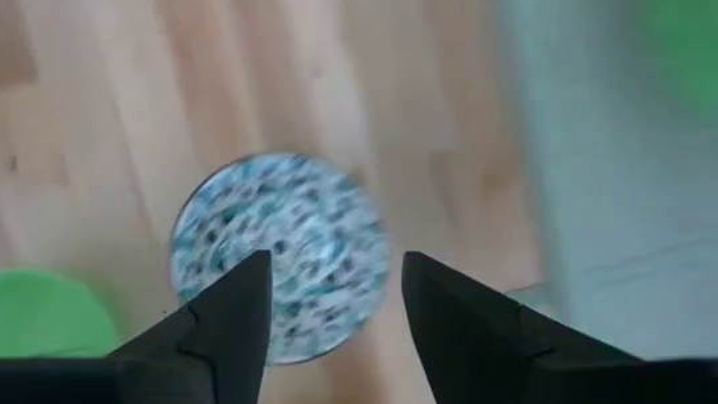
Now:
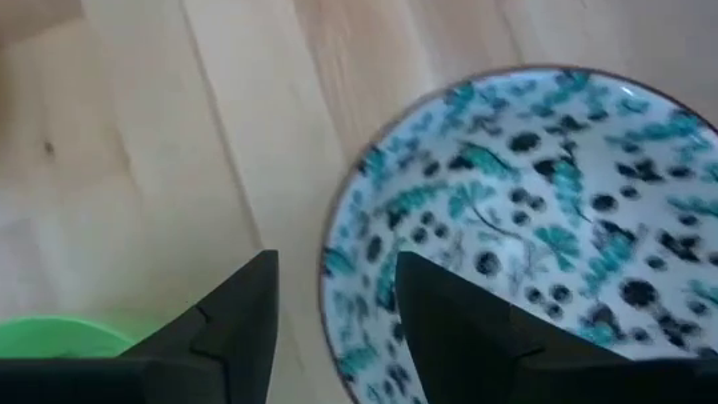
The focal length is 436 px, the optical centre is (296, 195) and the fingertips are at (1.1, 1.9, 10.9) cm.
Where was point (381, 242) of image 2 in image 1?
[216, 233]
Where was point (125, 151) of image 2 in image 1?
[66, 168]
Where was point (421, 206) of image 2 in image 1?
[242, 213]
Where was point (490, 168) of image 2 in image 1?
[281, 194]
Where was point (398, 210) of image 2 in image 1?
[229, 215]
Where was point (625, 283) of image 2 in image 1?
[344, 259]
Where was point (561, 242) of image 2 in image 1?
[318, 236]
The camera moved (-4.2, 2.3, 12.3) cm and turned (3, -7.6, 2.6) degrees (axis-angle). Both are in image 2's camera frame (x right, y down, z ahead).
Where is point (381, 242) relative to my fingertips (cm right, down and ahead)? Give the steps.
Same point in image 1: (216, 233)
Lens distortion: small
With the camera's turn undone = (216, 233) rotated by (-3, 7.6, -2.6) degrees = (277, 258)
Disparity in x = 277 - 381 = -104 px
Pixels from centre = 277 - 296 = -19 px
Depth = (focal length × move right - pixels from centre × move ahead) / disparity = (436 × (-4.2) - (-19) × 12.3) / (-104) = (-1831.2 - (-233.7)) / (-104) = -1597.5 / (-104) = 15.4 cm
Right of the camera = (x - centre x) × depth / focal length = (381 - 296) × 15.4 / 436 = 3.0 cm
Down from the camera = (y - centre y) × depth / focal length = (242 - 195) × 15.4 / 436 = 1.7 cm
From the fingertips = (right, down, depth) - fingertips = (3.0, 1.7, 15.4) - (1.1, 1.9, 10.9) = (1.9, -0.2, 4.5) cm
If I closed now, would that point be between the fingertips? no
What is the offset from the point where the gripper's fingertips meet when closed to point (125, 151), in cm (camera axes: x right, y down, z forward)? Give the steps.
Same point in image 1: (66, 168)
Lens distortion: small
With the camera's turn undone = (66, 168) rotated by (-3, 7.6, -2.6) degrees = (135, 200)
Disparity in y = 200 - 151 = 49 px
Pixels from centre = 200 - 195 = 5 px
Depth = (focal length × move down - pixels from centre × move ahead) / disparity = (436 × 2.3 - 5 × 12.3) / 49 = (1002.8 - 61.5) / 49 = 941.3 / 49 = 19.2 cm
Right of the camera = (x - centre x) × depth / focal length = (125 - 296) × 19.2 / 436 = -7.5 cm
Down from the camera = (y - centre y) × depth / focal length = (151 - 195) × 19.2 / 436 = -1.9 cm
From the fingertips = (right, down, depth) - fingertips = (-7.5, -1.9, 19.2) - (1.1, 1.9, 10.9) = (-8.6, -3.8, 8.3) cm
If I closed now, would that point be between the fingertips? no
